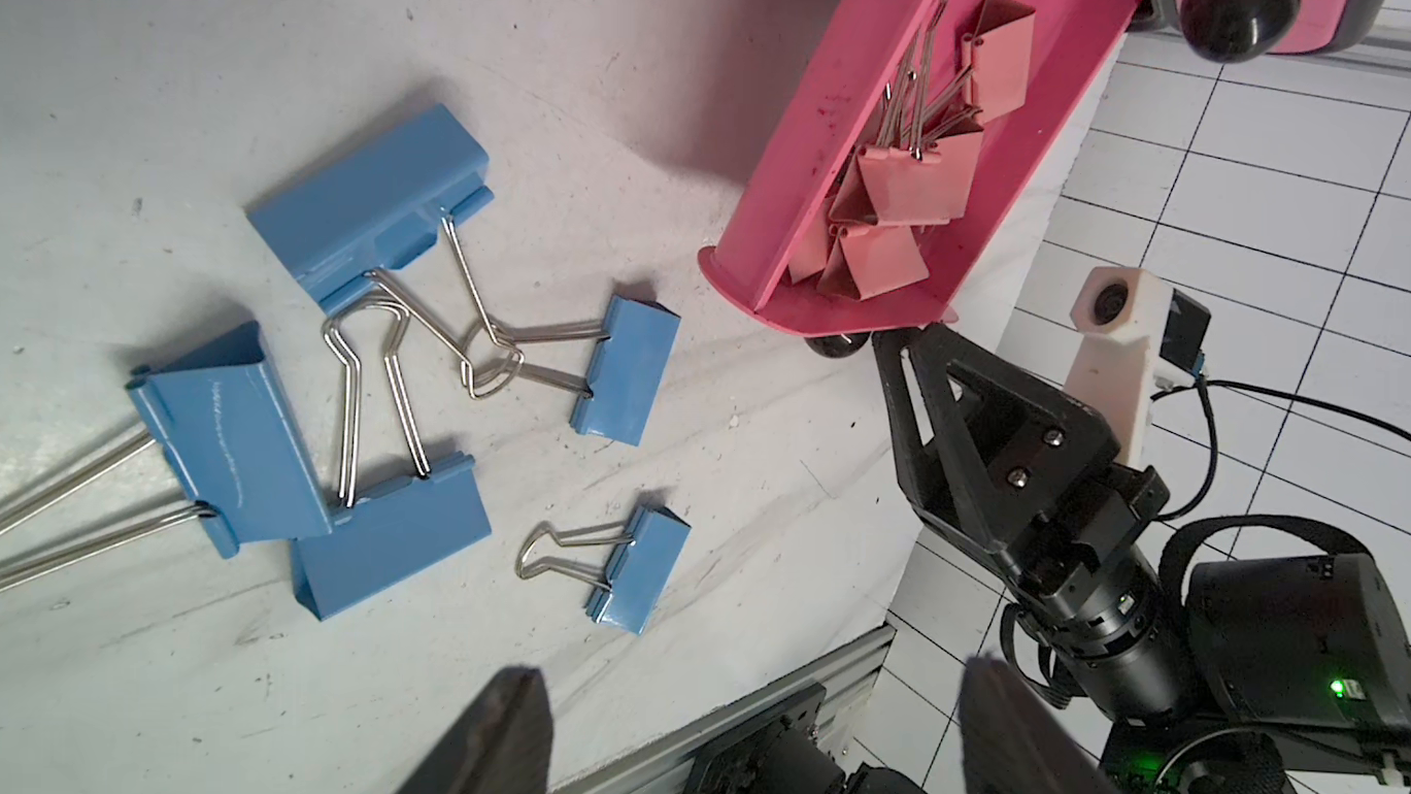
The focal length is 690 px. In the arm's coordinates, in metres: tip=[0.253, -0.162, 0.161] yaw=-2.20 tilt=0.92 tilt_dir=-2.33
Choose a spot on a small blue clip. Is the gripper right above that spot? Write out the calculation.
Small blue clip: pixel (209, 403)
Where the gripper would land: (258, 311)
Error right in the image ~ -0.019 m
Error up in the image ~ -0.010 m
Image right, in the arm's axes = (cos(yaw), sin(yaw)) = (cos(-2.20), sin(-2.20)) = (-0.589, -0.808)
Image up, in the arm's axes = (-sin(yaw), cos(yaw)) = (0.808, -0.589)
Move = error right * image right + error up * image up = -0.019 * (-0.589, -0.808) + (-0.010) * (0.808, -0.589) = (0.003, 0.021) m
Goal = tip + move = (0.253, -0.162) + (0.003, 0.021) = (0.256, -0.141) m
Distance to move = sqrt(0.003**2 + 0.021**2) = 0.021 m
Lined up (within 0.02 m)? 0.021 >= 0.02, so no
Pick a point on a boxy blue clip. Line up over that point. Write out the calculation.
Boxy blue clip: pixel (361, 213)
Where the gripper would land: (258, 311)
Error right in the image ~ 0.024 m
Error up in the image ~ 0.019 m
Image right, in the arm's axes = (cos(yaw), sin(yaw)) = (cos(-2.20), sin(-2.20)) = (-0.589, -0.808)
Image up, in the arm's axes = (-sin(yaw), cos(yaw)) = (0.808, -0.589)
Move = error right * image right + error up * image up = 0.024 * (-0.589, -0.808) + 0.019 * (0.808, -0.589) = (0.001, -0.031) m
Goal = tip + move = (0.253, -0.162) + (0.001, -0.031) = (0.254, -0.193) m
Distance to move = sqrt(0.001**2 + (-0.031)**2) = 0.031 m
Already lined up (within 0.02 m)? 0.031 >= 0.02, so no
